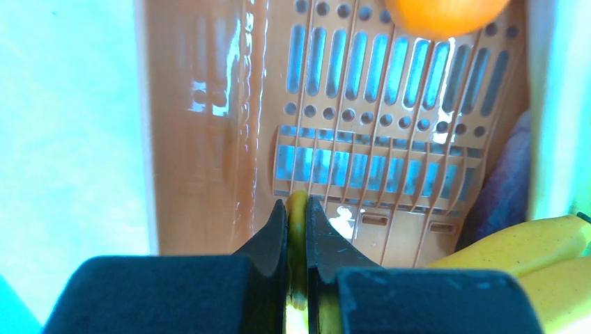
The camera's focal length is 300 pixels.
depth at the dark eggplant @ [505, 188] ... 23.8 centimeters
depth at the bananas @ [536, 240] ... 15.6 centimeters
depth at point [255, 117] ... 25.7 centimeters
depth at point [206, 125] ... 27.3 centimeters
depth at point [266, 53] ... 23.5 centimeters
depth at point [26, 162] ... 29.7 centimeters
